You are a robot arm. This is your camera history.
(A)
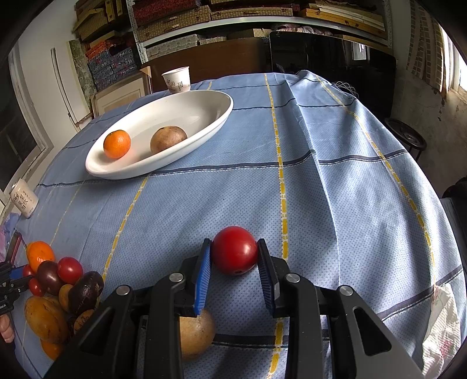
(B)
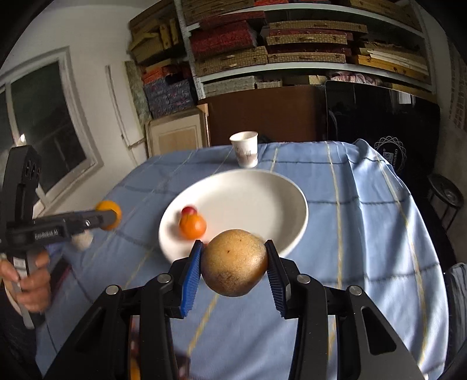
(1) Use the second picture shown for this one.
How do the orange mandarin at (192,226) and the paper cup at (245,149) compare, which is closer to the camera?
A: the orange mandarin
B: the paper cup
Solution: A
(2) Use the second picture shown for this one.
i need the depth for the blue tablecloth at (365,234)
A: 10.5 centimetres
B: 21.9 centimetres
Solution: B
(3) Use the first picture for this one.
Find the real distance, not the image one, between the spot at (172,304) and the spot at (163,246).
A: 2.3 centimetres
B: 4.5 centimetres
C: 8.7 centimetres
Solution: C
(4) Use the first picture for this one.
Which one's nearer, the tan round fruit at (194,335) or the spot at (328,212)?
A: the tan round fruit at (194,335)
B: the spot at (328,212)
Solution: A
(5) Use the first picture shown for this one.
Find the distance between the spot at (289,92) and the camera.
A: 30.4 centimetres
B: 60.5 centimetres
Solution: A
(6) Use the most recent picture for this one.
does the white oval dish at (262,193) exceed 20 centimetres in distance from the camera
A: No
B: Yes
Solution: B
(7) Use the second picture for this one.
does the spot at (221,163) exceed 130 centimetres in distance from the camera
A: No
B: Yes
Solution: A
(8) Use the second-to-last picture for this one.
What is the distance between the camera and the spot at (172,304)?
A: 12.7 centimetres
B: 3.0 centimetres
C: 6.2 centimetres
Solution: C
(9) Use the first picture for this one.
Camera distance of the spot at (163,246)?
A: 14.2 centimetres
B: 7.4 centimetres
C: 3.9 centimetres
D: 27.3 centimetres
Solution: A
